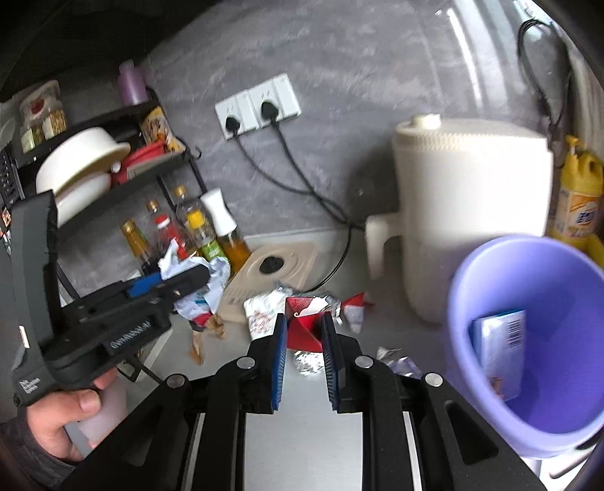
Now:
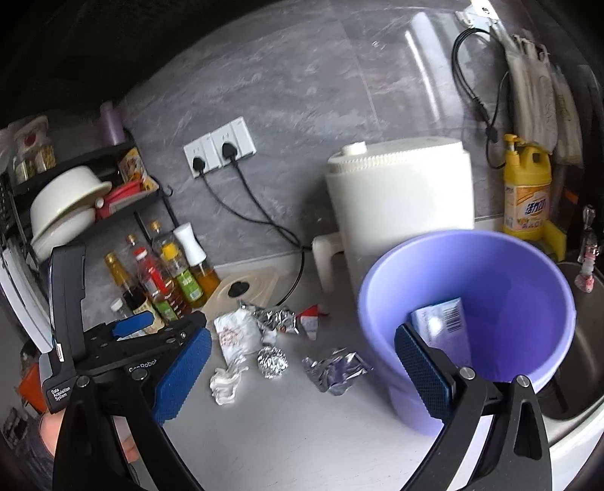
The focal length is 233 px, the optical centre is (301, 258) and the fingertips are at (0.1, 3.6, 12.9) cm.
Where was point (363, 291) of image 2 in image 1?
[452, 292]
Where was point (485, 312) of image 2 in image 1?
[543, 329]
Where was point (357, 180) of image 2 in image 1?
[432, 158]
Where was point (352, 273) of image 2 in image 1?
[409, 263]
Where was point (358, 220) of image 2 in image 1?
[429, 204]
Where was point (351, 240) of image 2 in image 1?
[418, 225]
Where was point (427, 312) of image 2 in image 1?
[492, 322]
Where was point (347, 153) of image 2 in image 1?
[418, 125]
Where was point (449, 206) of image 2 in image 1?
[526, 206]
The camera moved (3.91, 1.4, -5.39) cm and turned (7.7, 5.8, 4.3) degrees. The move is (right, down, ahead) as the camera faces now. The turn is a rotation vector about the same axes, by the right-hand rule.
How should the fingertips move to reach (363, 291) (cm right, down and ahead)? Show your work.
In image 1: (452, 292)
Lens distortion: too large to triangulate
Depth ~ 18.7 cm
Right of the camera = (x - centre x) * depth / focal length = (363 - 301) * 18.7 / 233 = 5.0 cm
Down from the camera = (y - centre y) * depth / focal length = (291 - 258) * 18.7 / 233 = 2.6 cm
Offset = (right, down, depth) - fingertips = (5.0, 2.6, 18.7) - (0.1, 3.6, 12.9) = (4.9, -1.0, 5.8) cm
If I closed now, would that point be between the fingertips? no
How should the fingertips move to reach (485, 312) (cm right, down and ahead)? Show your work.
In image 1: (543, 329)
Lens distortion: too large to triangulate
Depth ~ 21.5 cm
Right of the camera ~ 22.7 cm
Down from the camera ~ 6.7 cm
Offset = (right, down, depth) - fingertips = (22.7, 6.7, 21.5) - (0.1, 3.6, 12.9) = (22.6, 3.1, 8.6) cm
If I closed now, would that point be between the fingertips? no
